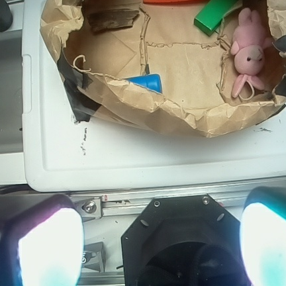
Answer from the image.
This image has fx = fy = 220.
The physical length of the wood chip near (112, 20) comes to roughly 0.065 metres.
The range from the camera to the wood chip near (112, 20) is 0.285 metres.
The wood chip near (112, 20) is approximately 0.027 metres in width.
